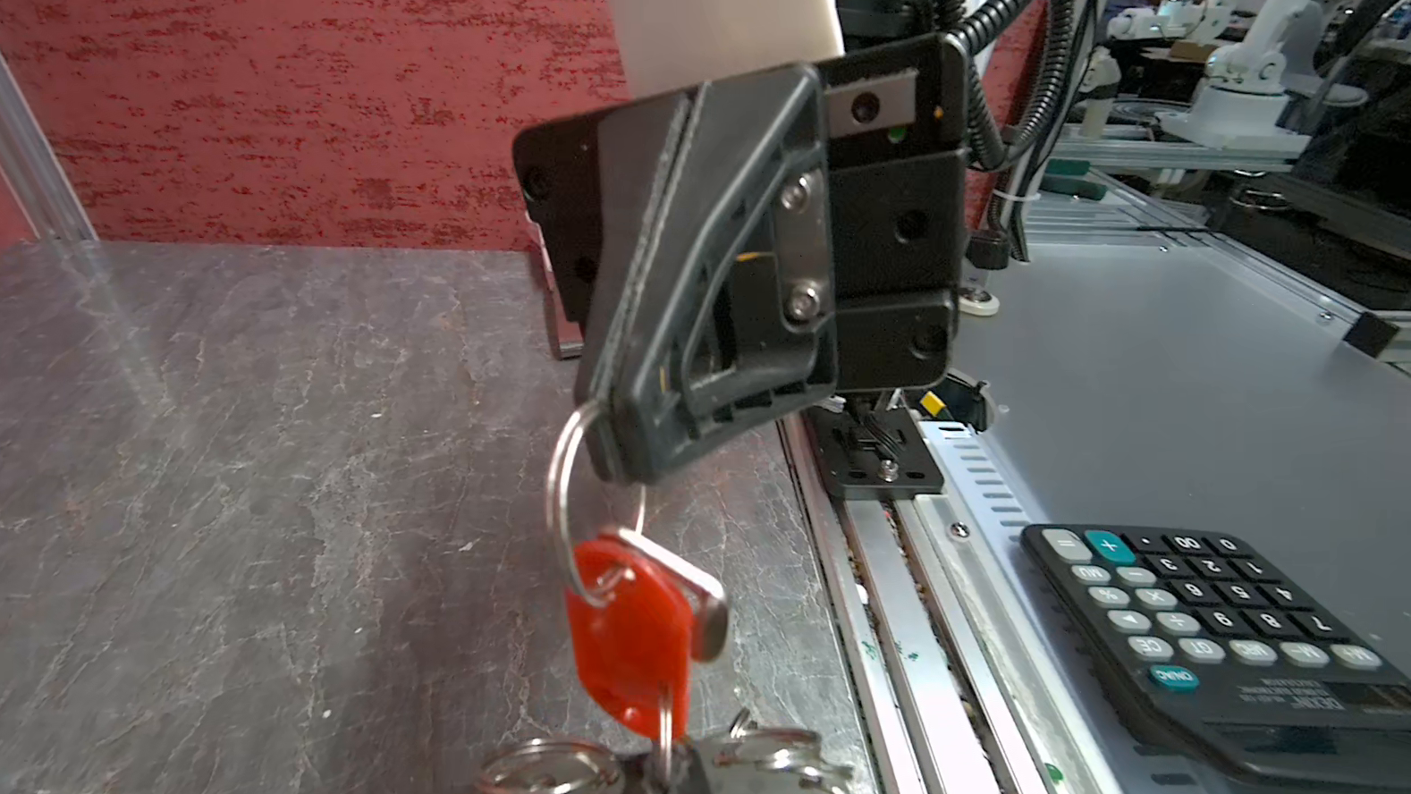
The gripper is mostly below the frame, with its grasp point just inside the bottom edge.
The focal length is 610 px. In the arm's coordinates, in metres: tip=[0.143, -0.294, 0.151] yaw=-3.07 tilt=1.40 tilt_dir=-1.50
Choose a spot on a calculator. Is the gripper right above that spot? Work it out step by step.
Calculator: pixel (1240, 677)
Spot straight below the gripper: (659, 790)
Offset right in the picture ≈ 0.235 m
Offset up in the picture ≈ 0.094 m
Picture right, in the arm's axes = (cos(yaw), sin(yaw)) = (cos(-3.07), sin(-3.07)) = (-0.997, -0.072)
Picture up, in the arm's axes = (-sin(yaw), cos(yaw)) = (0.072, -0.997)
Move = offset right × picture right + offset up × picture up = 0.235 × (-0.997, -0.072) + 0.094 × (0.072, -0.997) = (-0.228, -0.111) m
Target = tip + move = (0.143, -0.294) + (-0.228, -0.111) = (-0.085, -0.405) m
Length of the move = √((-0.228)² + (-0.111)²) = 0.254 m
Lined up (within 0.02 m)? 0.254 ≥ 0.02, so no
